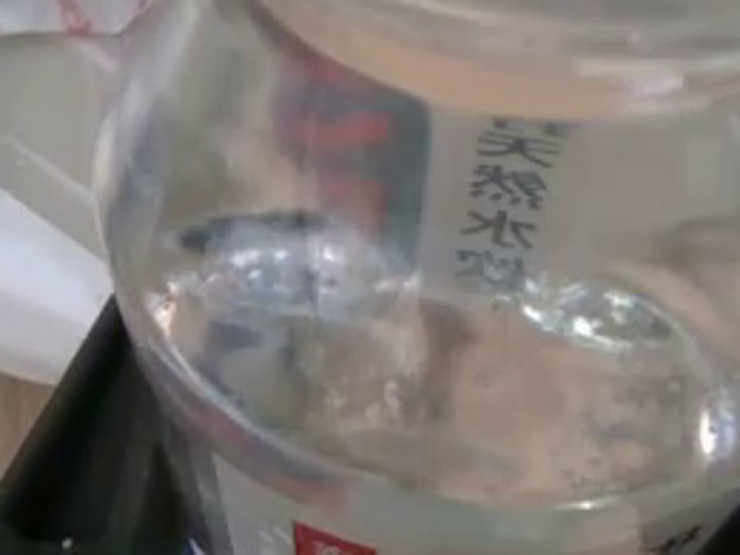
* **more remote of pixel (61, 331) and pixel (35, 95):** pixel (35, 95)
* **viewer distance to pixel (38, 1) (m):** 0.333
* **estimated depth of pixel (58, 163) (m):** 0.319
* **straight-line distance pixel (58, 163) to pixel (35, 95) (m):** 0.026
